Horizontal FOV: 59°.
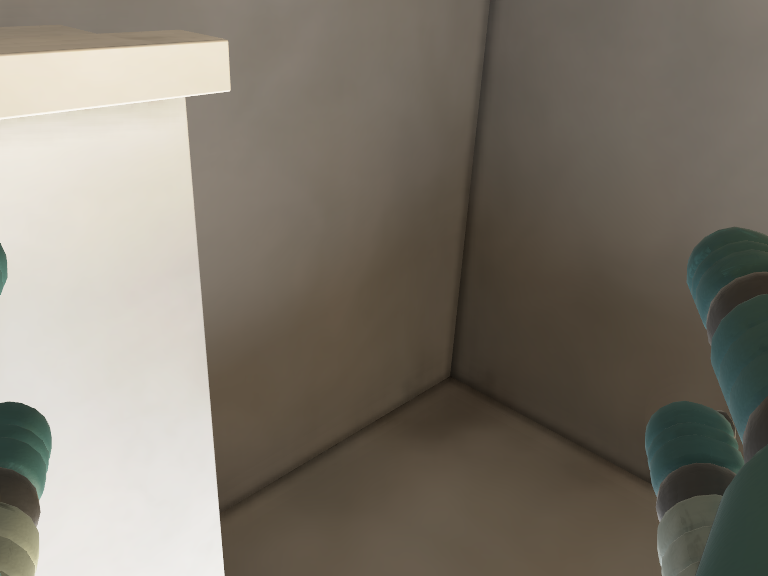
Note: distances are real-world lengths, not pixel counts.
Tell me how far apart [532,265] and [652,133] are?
19.74 inches

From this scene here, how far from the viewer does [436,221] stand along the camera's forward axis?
6.422ft

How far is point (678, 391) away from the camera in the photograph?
174.6cm

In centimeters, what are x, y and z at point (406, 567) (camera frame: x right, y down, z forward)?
(5.2, 65.1, 159.3)

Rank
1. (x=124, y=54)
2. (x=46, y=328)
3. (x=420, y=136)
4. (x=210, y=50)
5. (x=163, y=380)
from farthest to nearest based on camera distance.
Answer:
(x=420, y=136)
(x=163, y=380)
(x=46, y=328)
(x=210, y=50)
(x=124, y=54)

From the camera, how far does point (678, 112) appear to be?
1.54 metres

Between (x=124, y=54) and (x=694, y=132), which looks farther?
(x=694, y=132)

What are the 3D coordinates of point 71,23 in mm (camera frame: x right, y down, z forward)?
(-490, -415, 1074)

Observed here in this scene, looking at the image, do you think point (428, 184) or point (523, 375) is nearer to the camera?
point (428, 184)

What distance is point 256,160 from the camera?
4.671 feet

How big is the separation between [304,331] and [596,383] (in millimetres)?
833

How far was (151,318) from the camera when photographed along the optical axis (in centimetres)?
65.2

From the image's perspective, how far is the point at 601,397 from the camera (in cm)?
191.5

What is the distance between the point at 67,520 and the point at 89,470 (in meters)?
0.05

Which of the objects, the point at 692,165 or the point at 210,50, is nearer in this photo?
the point at 210,50

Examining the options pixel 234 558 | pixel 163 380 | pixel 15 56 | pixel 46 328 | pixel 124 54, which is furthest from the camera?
pixel 234 558

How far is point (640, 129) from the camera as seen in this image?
1.62 meters

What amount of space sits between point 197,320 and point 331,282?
1.03m

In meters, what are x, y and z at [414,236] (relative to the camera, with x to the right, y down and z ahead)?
(0.085, -0.144, 1.906)

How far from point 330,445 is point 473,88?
1.08m

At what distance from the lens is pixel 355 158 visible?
163.3 cm

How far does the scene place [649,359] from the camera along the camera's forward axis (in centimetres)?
177.6

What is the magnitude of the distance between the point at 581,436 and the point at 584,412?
83mm
